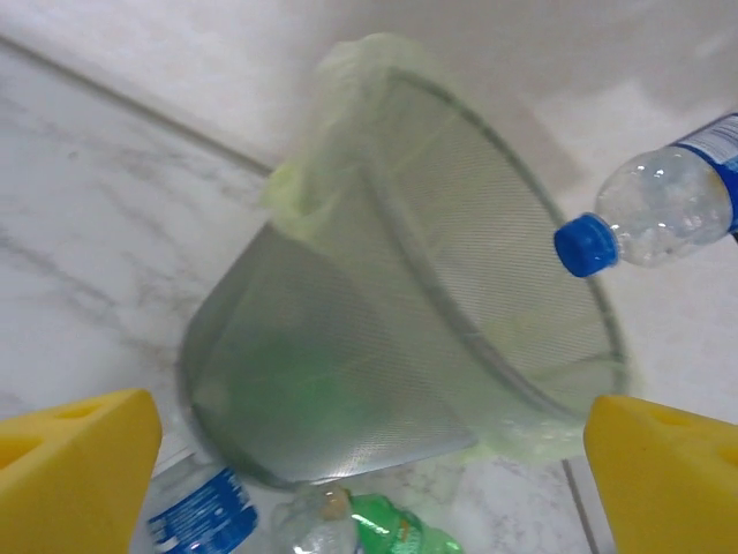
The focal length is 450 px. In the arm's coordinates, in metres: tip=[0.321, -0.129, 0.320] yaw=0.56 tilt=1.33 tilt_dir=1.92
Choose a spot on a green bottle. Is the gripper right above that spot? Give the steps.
Green bottle: pixel (390, 530)
Spot straight below the gripper: below the image
Error right in the image: about 0.240 m
Error up in the image: about 0.056 m
Image right, in the arm's axes = (cos(yaw), sin(yaw)) = (cos(0.56), sin(0.56)) = (0.847, 0.531)
Image up, in the arm's axes = (-sin(yaw), cos(yaw)) = (-0.531, 0.847)
Move = error right * image right + error up * image up = 0.240 * (0.847, 0.531) + 0.056 * (-0.531, 0.847) = (0.174, 0.175) m
Goal = tip + move = (0.321, -0.129) + (0.174, 0.175) = (0.495, 0.046) m
Distance to move = sqrt(0.174^2 + 0.175^2) = 0.247 m
Lined up (within 0.02 m)? 0.247 >= 0.02, so no
